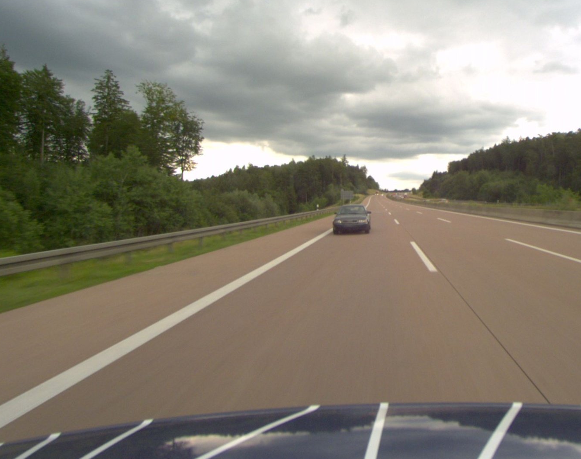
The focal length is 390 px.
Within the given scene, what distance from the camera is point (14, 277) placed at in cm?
809

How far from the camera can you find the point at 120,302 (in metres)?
8.00

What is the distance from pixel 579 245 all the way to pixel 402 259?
247 inches

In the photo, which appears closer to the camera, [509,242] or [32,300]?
[32,300]

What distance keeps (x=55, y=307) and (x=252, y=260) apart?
5219 mm

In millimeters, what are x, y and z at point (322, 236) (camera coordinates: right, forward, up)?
(1745, 18763, -322)

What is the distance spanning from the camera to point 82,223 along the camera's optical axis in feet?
169

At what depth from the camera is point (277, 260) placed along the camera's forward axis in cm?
1184

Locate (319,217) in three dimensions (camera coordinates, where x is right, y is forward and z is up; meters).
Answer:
(3.13, 37.21, 1.16)

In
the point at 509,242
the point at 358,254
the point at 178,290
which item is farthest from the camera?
the point at 509,242

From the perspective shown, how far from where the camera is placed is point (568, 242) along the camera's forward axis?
39.4 ft

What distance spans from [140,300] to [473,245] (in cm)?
1024

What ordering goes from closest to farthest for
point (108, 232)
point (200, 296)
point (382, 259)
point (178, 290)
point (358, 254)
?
point (200, 296) → point (178, 290) → point (382, 259) → point (358, 254) → point (108, 232)

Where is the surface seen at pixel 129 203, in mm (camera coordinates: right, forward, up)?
(-20148, 59341, 3770)

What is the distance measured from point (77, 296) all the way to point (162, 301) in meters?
1.91

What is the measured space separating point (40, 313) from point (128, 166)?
53.8 m

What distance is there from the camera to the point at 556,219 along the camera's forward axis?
18247mm

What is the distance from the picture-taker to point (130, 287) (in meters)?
9.30

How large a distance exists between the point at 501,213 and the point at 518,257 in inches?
830

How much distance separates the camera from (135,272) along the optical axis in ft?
36.1

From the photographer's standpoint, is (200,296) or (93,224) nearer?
(200,296)

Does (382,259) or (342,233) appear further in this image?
(342,233)

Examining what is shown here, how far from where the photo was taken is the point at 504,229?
1828 cm
